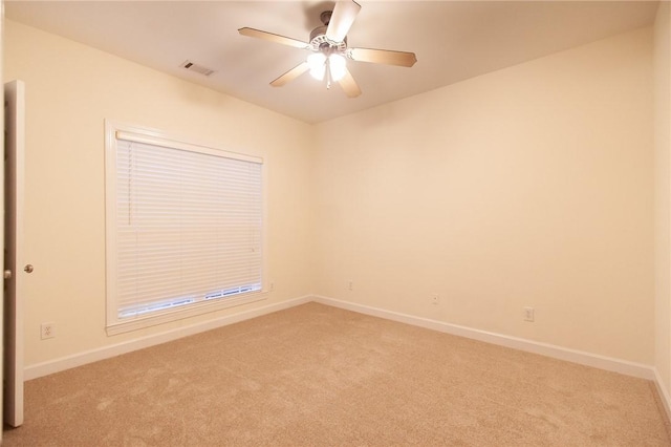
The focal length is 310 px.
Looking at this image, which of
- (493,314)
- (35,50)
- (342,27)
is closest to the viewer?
(342,27)

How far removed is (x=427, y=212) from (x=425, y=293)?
92 cm

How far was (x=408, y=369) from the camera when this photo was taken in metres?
2.52

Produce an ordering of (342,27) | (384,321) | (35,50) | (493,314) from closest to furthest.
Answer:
(342,27) < (35,50) < (493,314) < (384,321)

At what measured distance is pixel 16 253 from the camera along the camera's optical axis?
1.79 metres

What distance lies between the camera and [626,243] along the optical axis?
96.6 inches

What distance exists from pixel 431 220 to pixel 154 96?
3.12 metres

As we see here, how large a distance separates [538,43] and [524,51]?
13 cm

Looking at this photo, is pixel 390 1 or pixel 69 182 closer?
pixel 390 1

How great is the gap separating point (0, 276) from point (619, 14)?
421cm

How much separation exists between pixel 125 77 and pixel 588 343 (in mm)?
4649

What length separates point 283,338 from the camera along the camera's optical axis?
320 cm

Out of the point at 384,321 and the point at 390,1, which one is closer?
the point at 390,1

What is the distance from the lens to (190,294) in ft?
11.0

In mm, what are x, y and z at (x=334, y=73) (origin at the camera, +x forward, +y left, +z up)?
(2385, 4, 1139)

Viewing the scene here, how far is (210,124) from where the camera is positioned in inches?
138

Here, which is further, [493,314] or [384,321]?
[384,321]

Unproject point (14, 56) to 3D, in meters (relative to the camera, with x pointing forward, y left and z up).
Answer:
(2.30, 2.36, 1.23)

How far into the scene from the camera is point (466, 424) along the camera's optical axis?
184cm

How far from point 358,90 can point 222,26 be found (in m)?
1.14

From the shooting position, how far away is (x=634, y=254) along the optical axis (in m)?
2.43

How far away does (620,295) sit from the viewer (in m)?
2.47

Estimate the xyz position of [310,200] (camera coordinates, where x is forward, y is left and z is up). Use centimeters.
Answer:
(477, 38, 34)
